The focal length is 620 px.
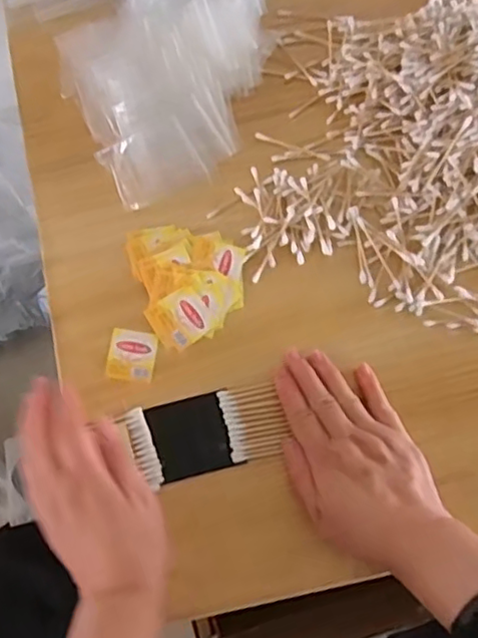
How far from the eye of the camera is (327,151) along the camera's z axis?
598 millimetres

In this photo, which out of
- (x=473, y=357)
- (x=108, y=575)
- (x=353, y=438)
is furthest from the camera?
(x=473, y=357)

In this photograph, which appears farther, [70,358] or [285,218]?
[285,218]

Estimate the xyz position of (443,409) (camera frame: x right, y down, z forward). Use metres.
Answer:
(0.170, 0.076, 0.563)

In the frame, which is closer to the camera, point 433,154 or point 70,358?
point 70,358

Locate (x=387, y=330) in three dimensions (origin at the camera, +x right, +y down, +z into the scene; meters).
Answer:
(0.125, 0.009, 0.563)

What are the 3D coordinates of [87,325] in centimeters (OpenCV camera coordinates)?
(-13.0, 0.5, 52.2)

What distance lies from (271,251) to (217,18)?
23.9 centimetres

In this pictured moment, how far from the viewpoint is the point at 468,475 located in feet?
1.82

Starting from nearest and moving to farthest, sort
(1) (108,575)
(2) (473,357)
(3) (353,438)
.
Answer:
(1) (108,575)
(3) (353,438)
(2) (473,357)

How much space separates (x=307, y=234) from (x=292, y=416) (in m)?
0.16

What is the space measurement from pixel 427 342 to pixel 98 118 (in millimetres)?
356

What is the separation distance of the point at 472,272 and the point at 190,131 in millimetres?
283

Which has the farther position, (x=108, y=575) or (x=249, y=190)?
(x=249, y=190)

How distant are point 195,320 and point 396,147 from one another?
25.7 centimetres

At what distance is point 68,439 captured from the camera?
41.1 cm

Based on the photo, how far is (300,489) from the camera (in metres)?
0.49

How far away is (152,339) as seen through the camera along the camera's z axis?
1.729ft

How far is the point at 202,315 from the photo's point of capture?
1.752 ft

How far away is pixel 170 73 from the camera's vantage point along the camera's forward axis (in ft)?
1.91

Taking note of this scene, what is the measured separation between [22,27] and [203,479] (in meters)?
0.47

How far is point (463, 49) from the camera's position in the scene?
580mm

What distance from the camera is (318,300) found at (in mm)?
561
